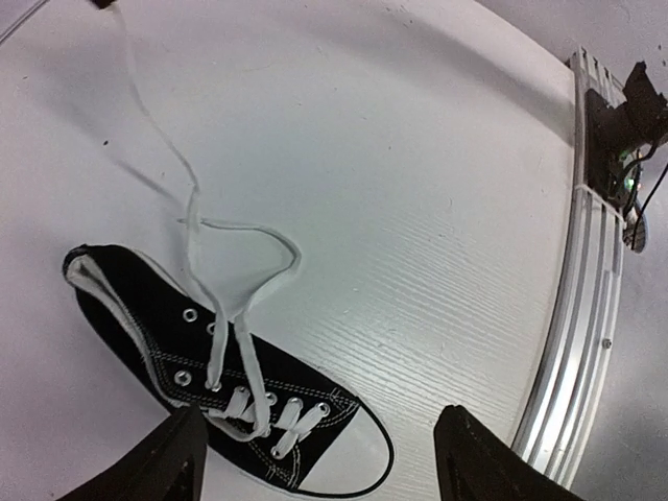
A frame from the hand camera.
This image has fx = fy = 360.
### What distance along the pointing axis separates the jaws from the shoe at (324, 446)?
0.06 meters

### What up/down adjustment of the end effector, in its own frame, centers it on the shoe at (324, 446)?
down: 0.11 meters

